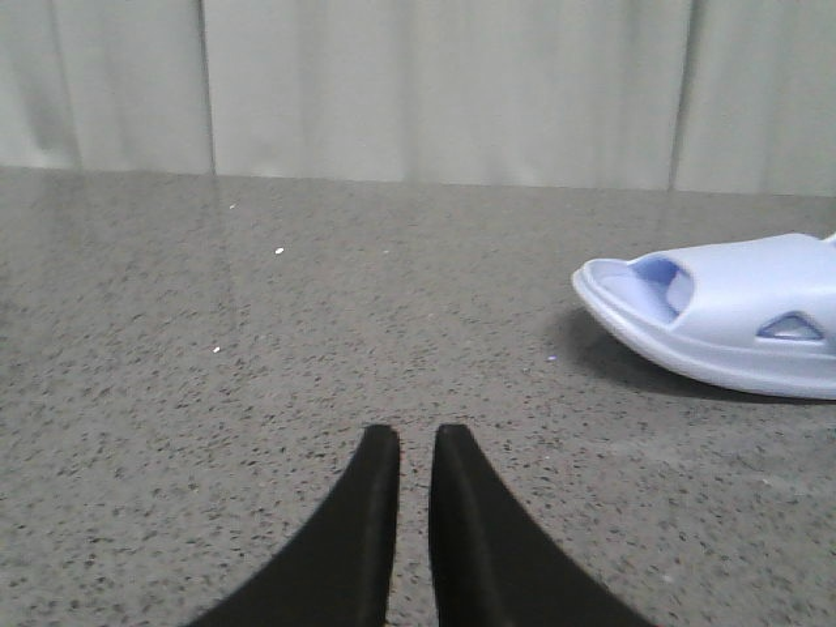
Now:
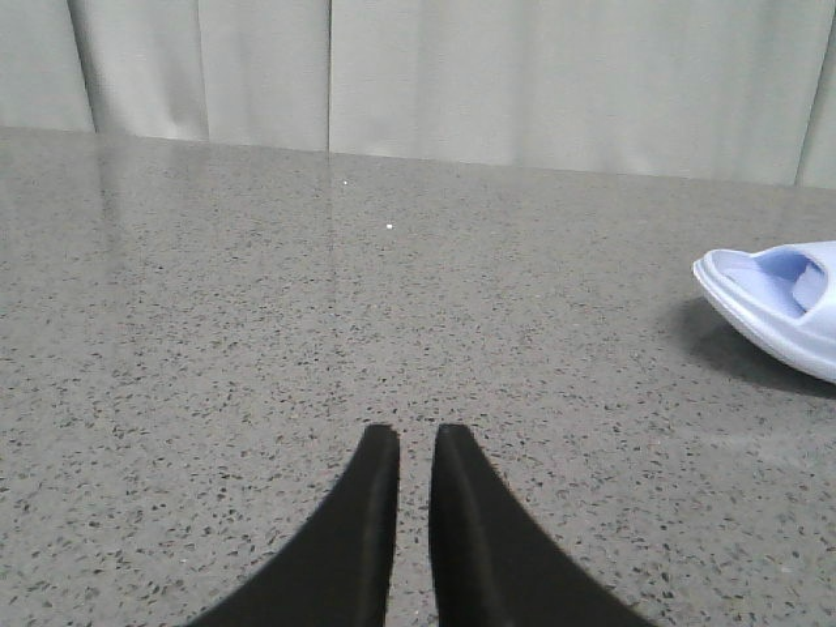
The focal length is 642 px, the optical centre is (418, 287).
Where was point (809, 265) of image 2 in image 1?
[678, 271]
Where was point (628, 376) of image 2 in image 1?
[518, 391]
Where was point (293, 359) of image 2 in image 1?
[172, 402]
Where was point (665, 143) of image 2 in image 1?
[548, 155]
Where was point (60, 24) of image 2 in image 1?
out of view
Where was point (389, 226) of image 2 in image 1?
[279, 250]
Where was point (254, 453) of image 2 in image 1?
[125, 514]
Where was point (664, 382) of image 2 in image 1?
[552, 394]
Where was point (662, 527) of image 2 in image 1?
hidden
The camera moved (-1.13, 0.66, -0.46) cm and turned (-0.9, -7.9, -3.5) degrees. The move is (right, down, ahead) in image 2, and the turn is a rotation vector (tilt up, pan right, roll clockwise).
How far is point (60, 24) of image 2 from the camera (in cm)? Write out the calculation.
Same point in image 1: out of view, so can't triangulate
Depth by eye ~ 61.1 cm
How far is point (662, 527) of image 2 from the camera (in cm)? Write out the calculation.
Same point in image 1: hidden, so can't triangulate
Depth by eye ~ 21.0 cm
